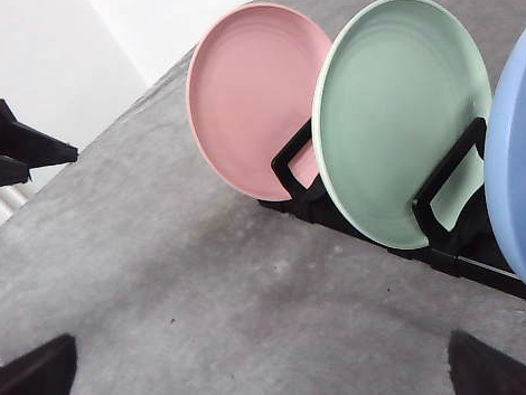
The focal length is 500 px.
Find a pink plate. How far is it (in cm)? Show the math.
Position in the image: (254, 69)
Edge pixels: (226, 180), (274, 4)
Apparent size = sqrt((274 - 226)^2 + (180 - 4)^2) = 182 px
Physical size: about 18.5 cm
Distance from the camera = focal length * physical size / apparent size = 500 * 18.5 / 182 = 50.8 cm
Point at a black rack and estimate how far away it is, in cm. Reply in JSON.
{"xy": [466, 252], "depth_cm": 41.1}
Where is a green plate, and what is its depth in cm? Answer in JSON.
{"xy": [403, 83], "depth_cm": 41.9}
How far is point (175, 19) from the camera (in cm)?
130.0
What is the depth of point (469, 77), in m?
0.44
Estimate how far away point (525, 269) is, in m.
0.30
